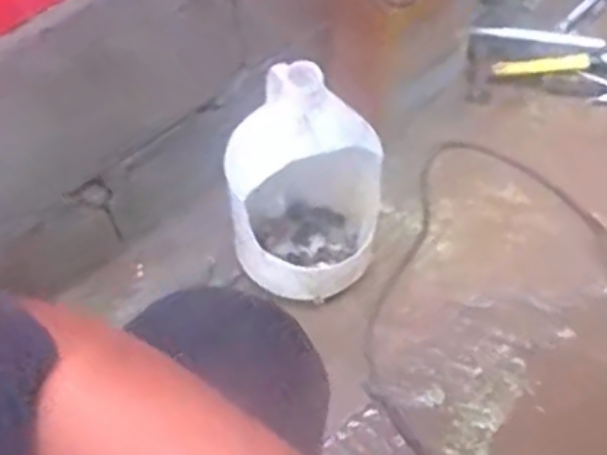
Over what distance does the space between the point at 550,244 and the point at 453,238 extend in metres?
0.12

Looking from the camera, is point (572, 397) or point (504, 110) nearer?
point (572, 397)

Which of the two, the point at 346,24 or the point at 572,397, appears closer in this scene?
the point at 572,397

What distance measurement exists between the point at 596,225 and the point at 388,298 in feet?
0.89

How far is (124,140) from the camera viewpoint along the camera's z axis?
0.94 meters

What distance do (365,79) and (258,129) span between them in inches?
11.03

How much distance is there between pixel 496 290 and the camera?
97.6cm

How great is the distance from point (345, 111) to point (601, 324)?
1.283 feet

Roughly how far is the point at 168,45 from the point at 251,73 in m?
0.13

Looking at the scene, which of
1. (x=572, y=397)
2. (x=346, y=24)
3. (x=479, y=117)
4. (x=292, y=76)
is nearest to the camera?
(x=292, y=76)

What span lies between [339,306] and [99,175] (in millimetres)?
304

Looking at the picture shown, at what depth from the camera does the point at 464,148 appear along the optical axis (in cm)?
111.2

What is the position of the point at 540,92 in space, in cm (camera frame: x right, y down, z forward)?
(31.2, -17.7, 112.3)

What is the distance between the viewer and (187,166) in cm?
102.9

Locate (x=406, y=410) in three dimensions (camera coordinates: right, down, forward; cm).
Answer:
(10.8, 19.3, 90.4)

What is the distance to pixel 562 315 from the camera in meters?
0.95

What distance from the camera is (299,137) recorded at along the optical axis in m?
0.80

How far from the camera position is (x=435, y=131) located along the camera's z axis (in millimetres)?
1121

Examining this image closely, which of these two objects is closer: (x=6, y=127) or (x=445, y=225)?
(x=6, y=127)

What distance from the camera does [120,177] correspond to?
3.183ft

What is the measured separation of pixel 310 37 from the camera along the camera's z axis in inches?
39.45

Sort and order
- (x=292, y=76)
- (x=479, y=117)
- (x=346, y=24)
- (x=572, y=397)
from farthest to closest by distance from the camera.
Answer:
1. (x=479, y=117)
2. (x=346, y=24)
3. (x=572, y=397)
4. (x=292, y=76)

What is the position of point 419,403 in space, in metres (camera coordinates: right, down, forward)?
(0.123, 0.186, 0.907)
